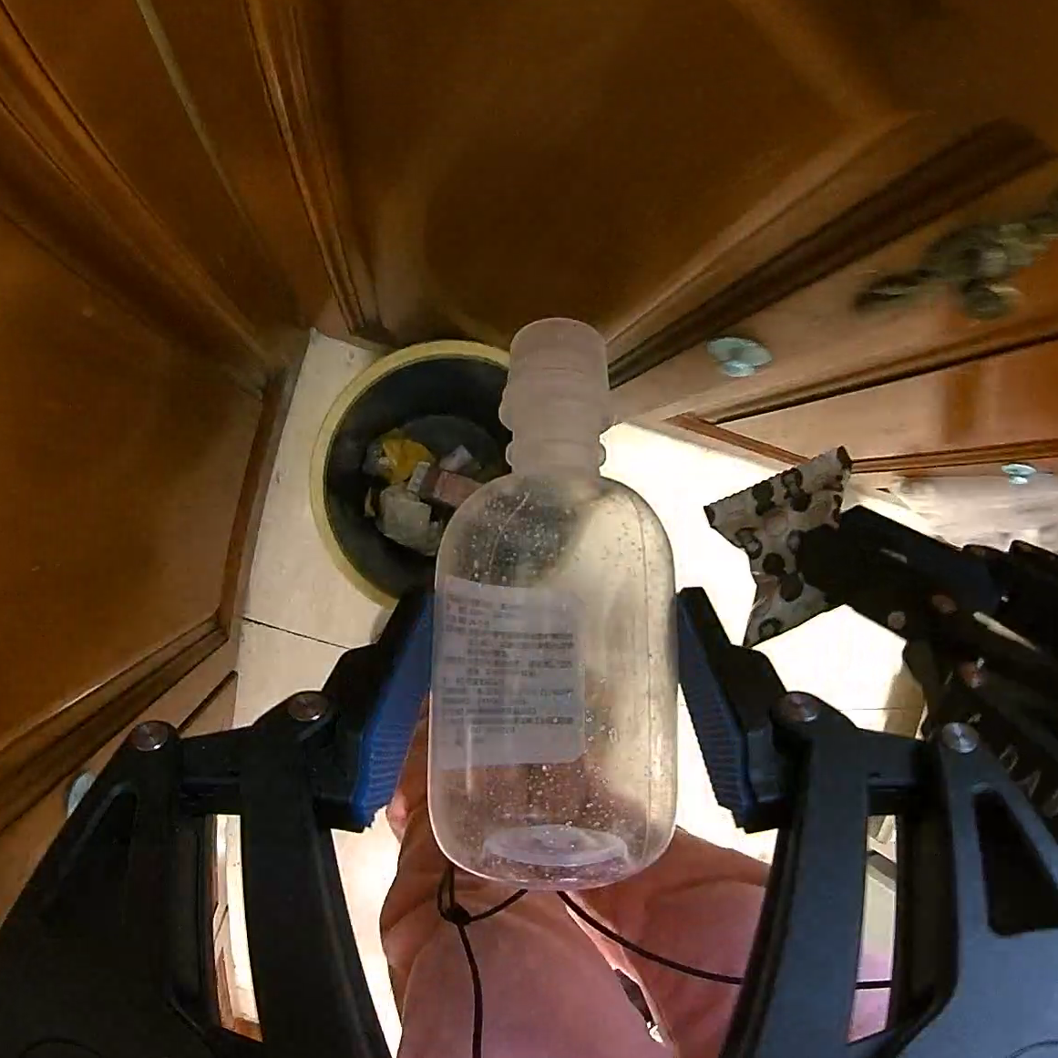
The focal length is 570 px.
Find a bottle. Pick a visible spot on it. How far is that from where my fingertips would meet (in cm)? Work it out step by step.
Where the fingertips would meet: pixel (561, 603), depth ≈ 13.1 cm
Bottle: pixel (553, 674), depth ≈ 9.1 cm
Ahead = object depth − fingertip depth = 9.1 − 13.1 = -4.0 cm
Right of the fingertips ≈ -0.1 cm
Down from the fingertips ≈ 0.2 cm
Straight-line distance = √(ahead² + right² + down²) = √((-4.0)² + (-0.1)² + 0.2²) = 4.0 cm
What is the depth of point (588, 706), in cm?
9.1
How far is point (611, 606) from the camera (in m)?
0.095
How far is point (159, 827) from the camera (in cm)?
4.1
